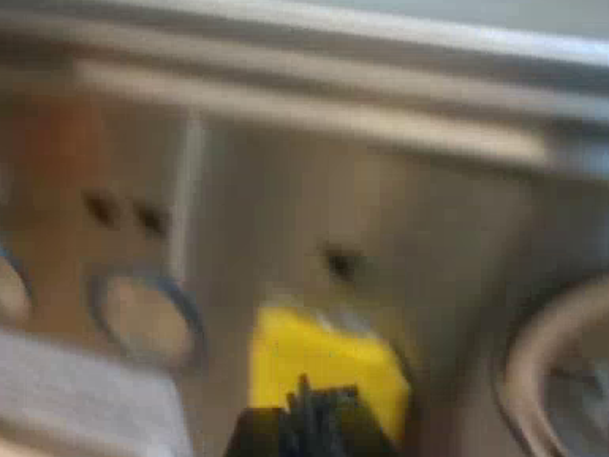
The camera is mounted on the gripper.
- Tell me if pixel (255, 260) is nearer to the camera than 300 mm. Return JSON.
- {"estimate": true}
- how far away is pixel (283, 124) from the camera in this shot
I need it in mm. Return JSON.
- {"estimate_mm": 110}
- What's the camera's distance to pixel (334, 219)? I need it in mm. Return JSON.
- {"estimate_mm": 115}
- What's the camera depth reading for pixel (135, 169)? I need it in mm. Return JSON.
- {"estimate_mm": 123}
